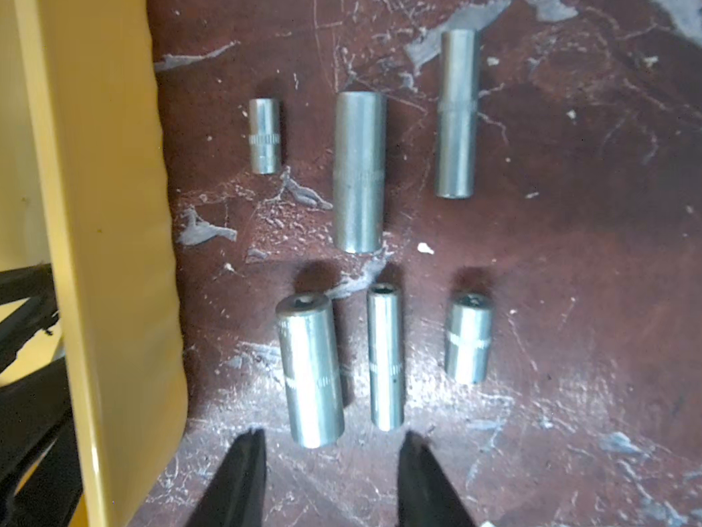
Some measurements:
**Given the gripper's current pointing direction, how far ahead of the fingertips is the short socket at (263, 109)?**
8.8 cm

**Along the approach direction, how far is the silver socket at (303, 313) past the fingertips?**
5.8 cm

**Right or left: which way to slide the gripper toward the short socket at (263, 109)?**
left

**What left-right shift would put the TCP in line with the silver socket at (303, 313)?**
0.9 cm to the left

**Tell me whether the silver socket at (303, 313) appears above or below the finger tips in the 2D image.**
above

